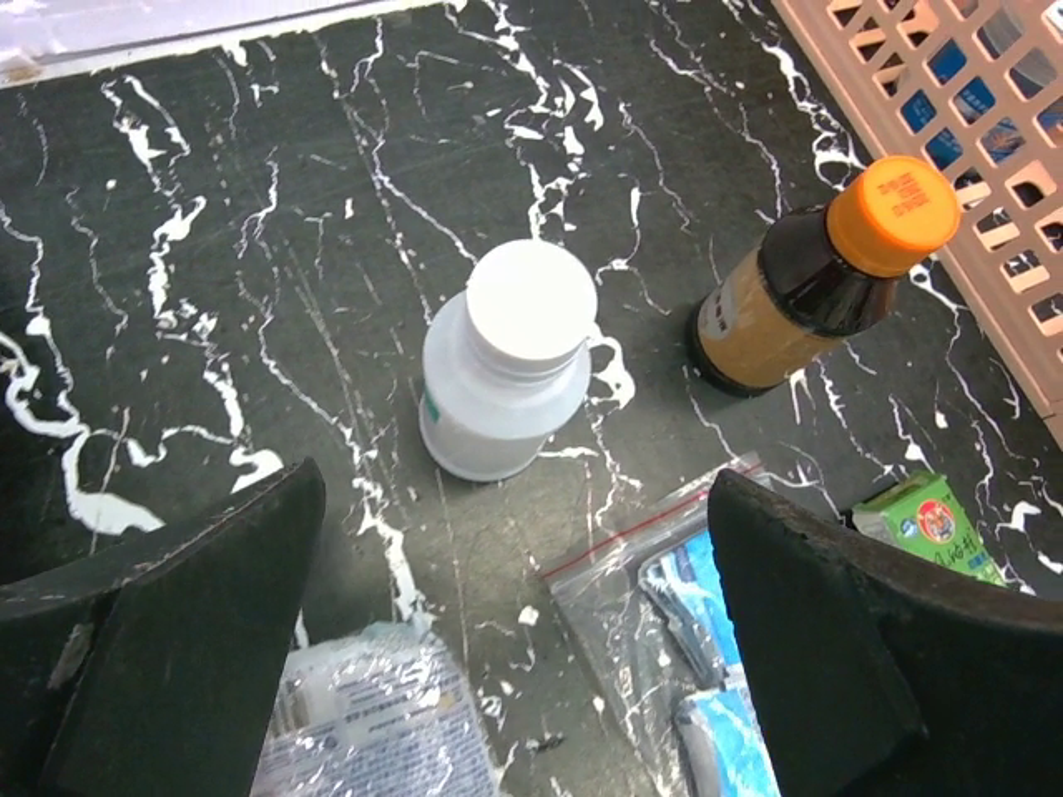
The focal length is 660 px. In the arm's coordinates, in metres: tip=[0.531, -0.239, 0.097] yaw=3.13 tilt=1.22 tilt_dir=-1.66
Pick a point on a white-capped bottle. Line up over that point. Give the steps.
White-capped bottle: pixel (507, 357)
Going straight down, the gripper lands at: (472, 534)
Offset right in the image ≈ -0.003 m
Offset up in the image ≈ 0.024 m
Image right, in the arm's axes = (cos(yaw), sin(yaw)) = (cos(3.13), sin(3.13)) = (-1.000, 0.012)
Image up, in the arm's axes = (-sin(yaw), cos(yaw)) = (-0.012, -1.000)
Move = offset right · image right + offset up · image up = -0.003 · (-1.000, 0.012) + 0.024 · (-0.012, -1.000) = (0.003, -0.024) m
New position = tip + move = (0.531, -0.239) + (0.003, -0.024) = (0.534, -0.263) m
Length of the move = √(0.003² + (-0.024)²) = 0.024 m
Lined up to begin with (within 0.02 m)? 0.024 ≥ 0.02, so no
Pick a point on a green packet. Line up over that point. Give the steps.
Green packet: pixel (917, 515)
Going straight down, the gripper lands at: (472, 534)
Offset right in the image ≈ 0.155 m
Offset up in the image ≈ 0.007 m
Image right, in the arm's axes = (cos(yaw), sin(yaw)) = (cos(3.13), sin(3.13)) = (-1.000, 0.012)
Image up, in the arm's axes = (-sin(yaw), cos(yaw)) = (-0.012, -1.000)
Move = offset right · image right + offset up · image up = 0.155 · (-1.000, 0.012) + 0.007 · (-0.012, -1.000) = (-0.155, -0.005) m
New position = tip + move = (0.531, -0.239) + (-0.155, -0.005) = (0.376, -0.244) m
Length of the move = √((-0.155)² + (-0.005)²) = 0.155 m
Lined up to begin with (within 0.02 m)? 0.155 ≥ 0.02, so no
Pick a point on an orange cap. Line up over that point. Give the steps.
Orange cap: pixel (894, 216)
Going straight down, the gripper lands at: (472, 534)
Offset right in the image ≈ 0.096 m
Offset up in the image ≈ 0.069 m
Image right, in the arm's axes = (cos(yaw), sin(yaw)) = (cos(3.13), sin(3.13)) = (-1.000, 0.012)
Image up, in the arm's axes = (-sin(yaw), cos(yaw)) = (-0.012, -1.000)
Move = offset right · image right + offset up · image up = 0.096 · (-1.000, 0.012) + 0.069 · (-0.012, -1.000) = (-0.097, -0.068) m
New position = tip + move = (0.531, -0.239) + (-0.097, -0.068) = (0.434, -0.307) m
Length of the move = √((-0.097)² + (-0.068)²) = 0.118 m
Lined up to begin with (within 0.02 m)? 0.118 ≥ 0.02, so no
